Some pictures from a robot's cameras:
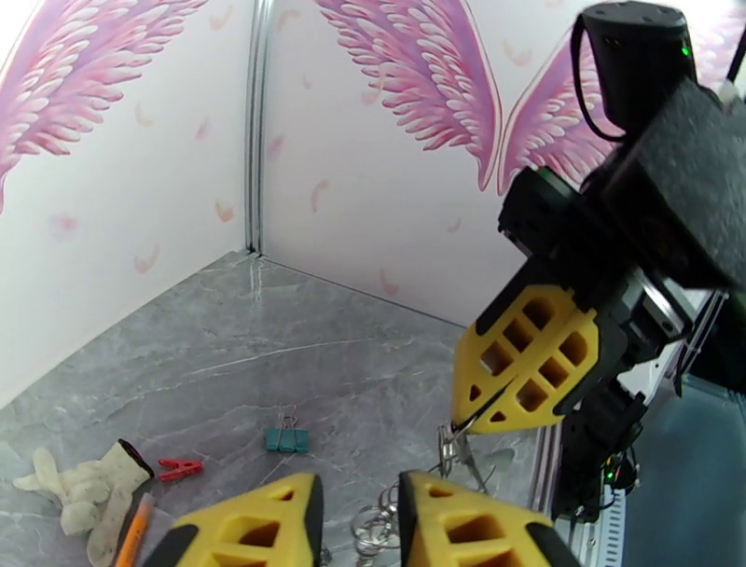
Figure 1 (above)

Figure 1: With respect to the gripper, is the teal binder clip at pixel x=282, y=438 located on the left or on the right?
left
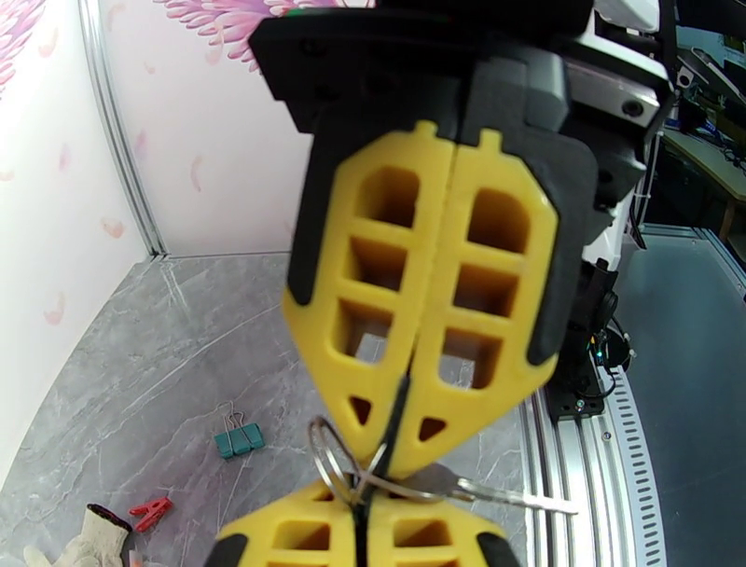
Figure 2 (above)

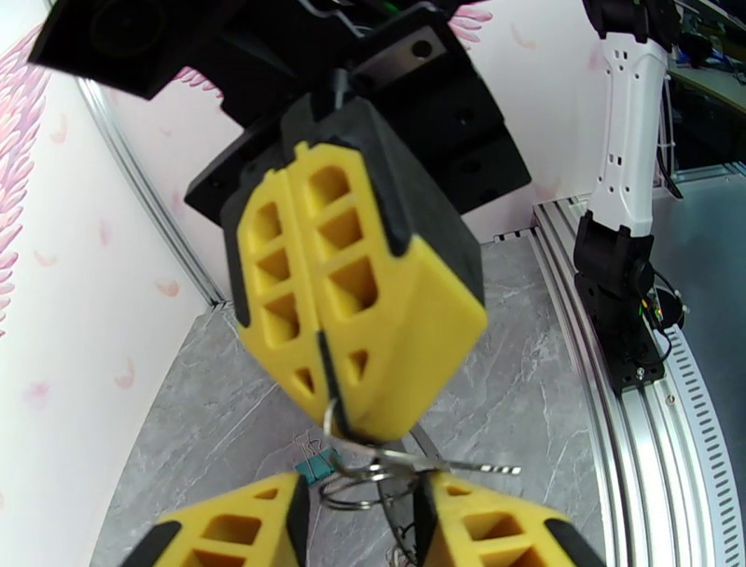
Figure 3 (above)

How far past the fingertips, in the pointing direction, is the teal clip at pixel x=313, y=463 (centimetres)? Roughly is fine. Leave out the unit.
22
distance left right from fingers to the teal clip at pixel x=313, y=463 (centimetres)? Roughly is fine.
left: 6
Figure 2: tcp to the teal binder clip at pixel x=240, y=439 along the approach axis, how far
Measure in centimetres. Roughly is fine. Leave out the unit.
22
